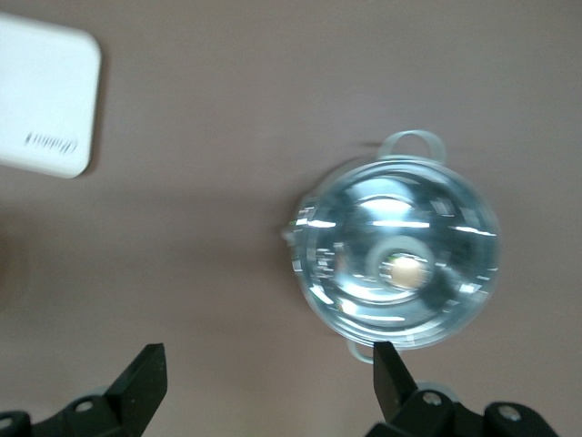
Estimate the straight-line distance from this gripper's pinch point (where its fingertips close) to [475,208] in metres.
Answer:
0.349

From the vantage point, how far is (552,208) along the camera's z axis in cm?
52.9

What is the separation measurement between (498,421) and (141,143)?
0.583 meters

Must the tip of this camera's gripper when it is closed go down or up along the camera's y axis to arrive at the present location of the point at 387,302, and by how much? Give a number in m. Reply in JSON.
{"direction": "down", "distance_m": 0.060}

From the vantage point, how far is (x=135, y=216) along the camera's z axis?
1.903 ft

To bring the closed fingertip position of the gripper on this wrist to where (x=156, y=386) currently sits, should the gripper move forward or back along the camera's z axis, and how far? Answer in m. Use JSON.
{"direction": "back", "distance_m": 0.025}

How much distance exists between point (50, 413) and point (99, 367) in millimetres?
141

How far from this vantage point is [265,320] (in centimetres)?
59.0

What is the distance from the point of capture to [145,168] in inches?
22.32

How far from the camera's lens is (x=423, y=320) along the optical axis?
0.477 m

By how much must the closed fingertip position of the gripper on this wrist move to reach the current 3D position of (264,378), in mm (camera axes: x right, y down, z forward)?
(-40, 214, 443)

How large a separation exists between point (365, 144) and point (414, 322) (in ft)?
0.878

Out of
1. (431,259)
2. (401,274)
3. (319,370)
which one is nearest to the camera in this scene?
(401,274)

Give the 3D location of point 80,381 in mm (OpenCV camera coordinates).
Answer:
(-388, 295, 636)

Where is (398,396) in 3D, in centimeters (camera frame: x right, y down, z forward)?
(3.4, 5.7, 11.3)

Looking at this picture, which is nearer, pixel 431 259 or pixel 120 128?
pixel 431 259

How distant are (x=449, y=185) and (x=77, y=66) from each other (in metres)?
0.571

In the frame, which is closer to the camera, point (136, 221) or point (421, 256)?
point (421, 256)

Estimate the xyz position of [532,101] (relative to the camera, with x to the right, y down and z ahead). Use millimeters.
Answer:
(349, -173, 508)

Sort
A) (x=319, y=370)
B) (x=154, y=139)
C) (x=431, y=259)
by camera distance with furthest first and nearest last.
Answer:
(x=319, y=370)
(x=154, y=139)
(x=431, y=259)

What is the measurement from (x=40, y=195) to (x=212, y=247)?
0.306 metres

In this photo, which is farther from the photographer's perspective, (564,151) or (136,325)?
(136,325)

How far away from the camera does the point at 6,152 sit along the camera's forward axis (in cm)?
57.2

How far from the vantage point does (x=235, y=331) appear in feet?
1.960

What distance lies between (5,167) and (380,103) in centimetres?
62.2

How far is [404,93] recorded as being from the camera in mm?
520

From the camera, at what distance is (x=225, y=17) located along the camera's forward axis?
0.523 metres
